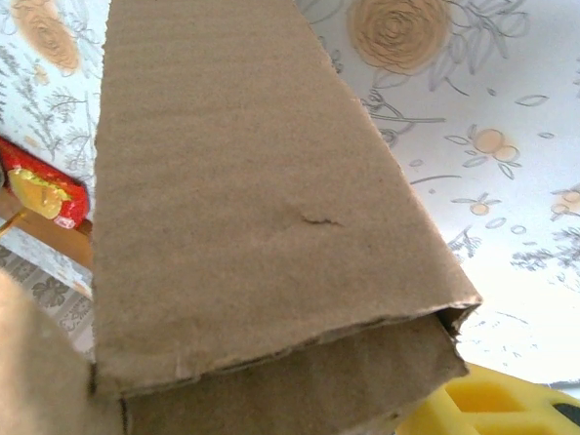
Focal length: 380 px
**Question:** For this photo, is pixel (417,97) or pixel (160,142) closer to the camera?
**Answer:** pixel (160,142)

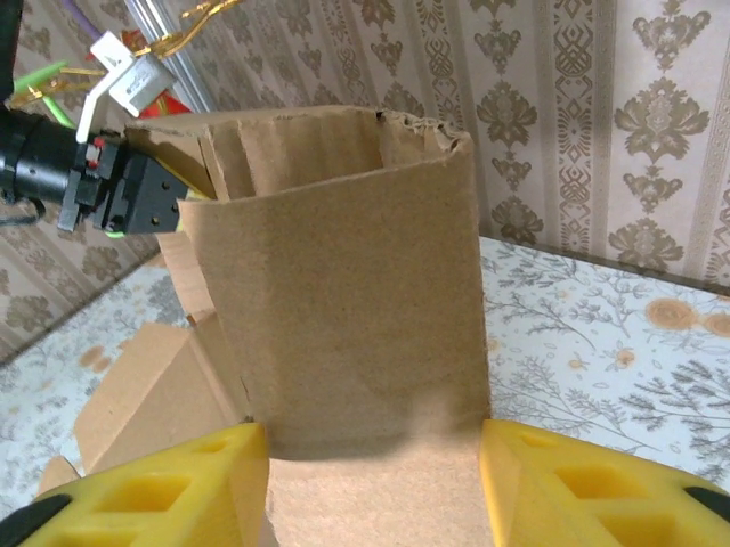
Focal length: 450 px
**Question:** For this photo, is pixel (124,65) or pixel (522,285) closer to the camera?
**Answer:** pixel (124,65)

